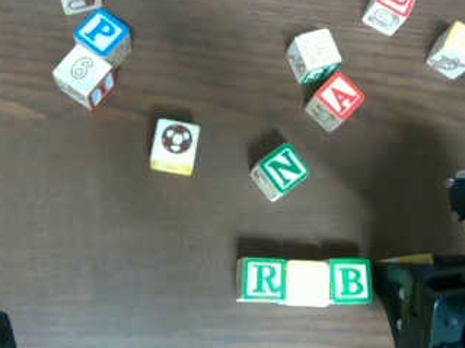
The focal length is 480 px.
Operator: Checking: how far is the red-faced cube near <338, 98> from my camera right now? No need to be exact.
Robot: Depth: 36 cm.
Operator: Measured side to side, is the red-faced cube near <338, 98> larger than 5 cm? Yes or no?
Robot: No.
